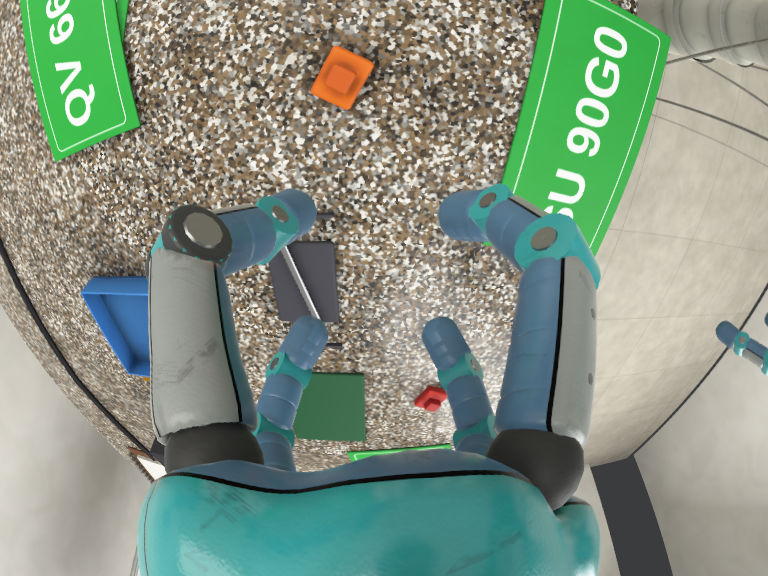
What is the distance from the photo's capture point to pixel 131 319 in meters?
0.448

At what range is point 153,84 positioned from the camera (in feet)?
0.857

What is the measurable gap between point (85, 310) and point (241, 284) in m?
0.330

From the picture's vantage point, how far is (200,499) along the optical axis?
31 mm

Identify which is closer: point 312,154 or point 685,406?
point 312,154

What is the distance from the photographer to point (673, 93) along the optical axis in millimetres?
847

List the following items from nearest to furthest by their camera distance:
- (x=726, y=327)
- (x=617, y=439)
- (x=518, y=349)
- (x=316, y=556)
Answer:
(x=316, y=556) → (x=518, y=349) → (x=726, y=327) → (x=617, y=439)

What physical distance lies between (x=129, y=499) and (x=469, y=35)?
3435 millimetres

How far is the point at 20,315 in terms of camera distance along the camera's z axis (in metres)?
0.457

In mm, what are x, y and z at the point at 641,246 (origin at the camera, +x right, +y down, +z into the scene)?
(1140, -184, 1265)

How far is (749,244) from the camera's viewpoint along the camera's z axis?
1.229 metres

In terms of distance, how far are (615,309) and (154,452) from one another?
1.873 metres

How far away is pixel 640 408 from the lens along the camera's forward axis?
2166 millimetres

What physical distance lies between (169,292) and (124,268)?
0.476 m

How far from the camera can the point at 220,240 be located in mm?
64

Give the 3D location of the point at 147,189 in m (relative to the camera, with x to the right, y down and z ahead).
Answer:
(-0.273, -0.114, 0.332)

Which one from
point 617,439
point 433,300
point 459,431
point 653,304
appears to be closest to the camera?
point 459,431

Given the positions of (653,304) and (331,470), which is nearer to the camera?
(331,470)

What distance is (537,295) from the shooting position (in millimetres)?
58

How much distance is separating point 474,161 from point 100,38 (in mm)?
419

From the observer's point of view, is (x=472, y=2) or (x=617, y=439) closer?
(x=472, y=2)

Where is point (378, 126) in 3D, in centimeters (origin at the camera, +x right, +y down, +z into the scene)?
(-0.5, -15.2, 30.7)

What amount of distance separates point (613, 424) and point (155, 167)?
3126 millimetres
